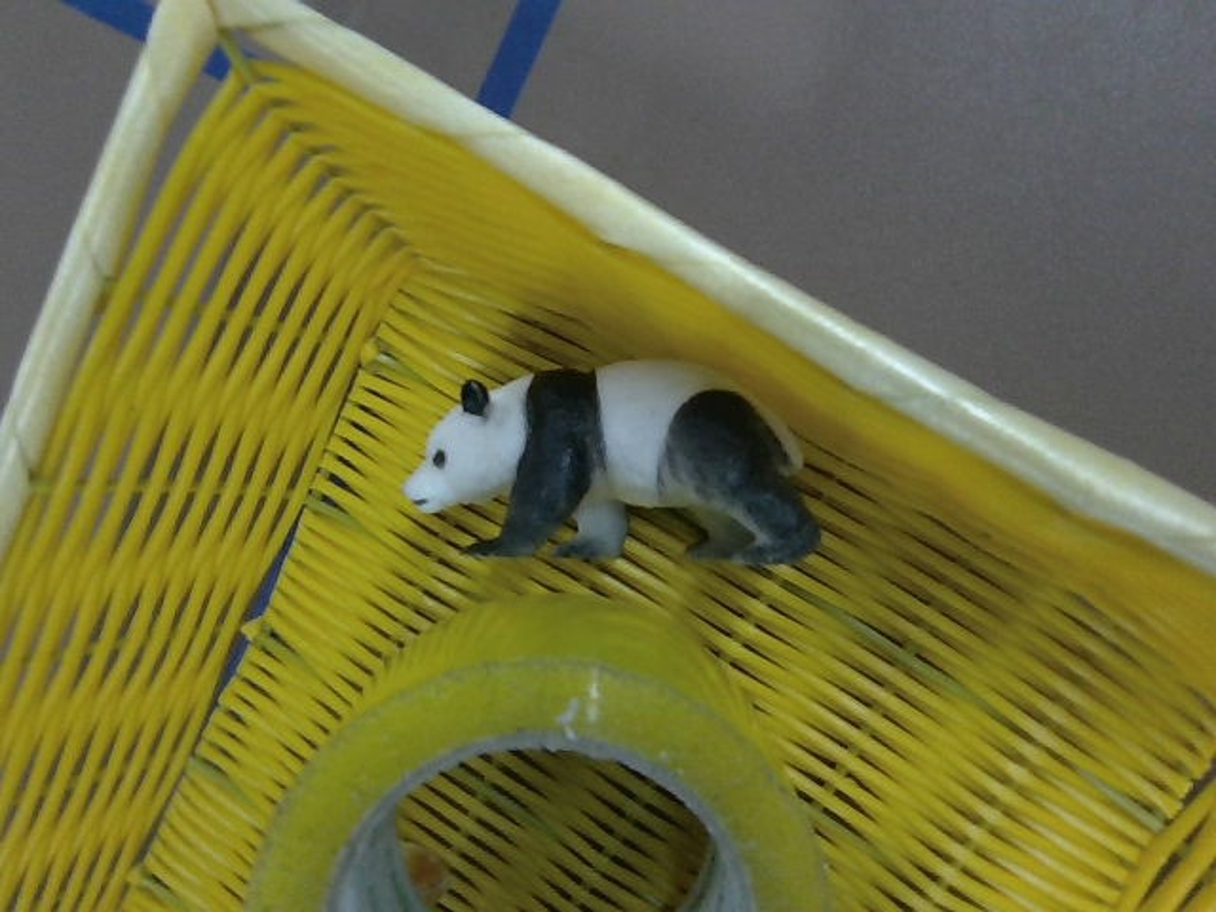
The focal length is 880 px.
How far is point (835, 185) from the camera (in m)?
0.20
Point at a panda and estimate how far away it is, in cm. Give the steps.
Position in the image: (584, 445)
Edges: (425, 454), (801, 465)
Size in the image = sqrt((801 - 425)^2 + (465 - 454)^2) = 376 px
Physical size ≈ 8.2 cm
Distance = focal length * physical size / size in the image = 880 * 8.2 / 376 = 19.2 cm
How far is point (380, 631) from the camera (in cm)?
23.5
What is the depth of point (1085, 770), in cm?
19.8
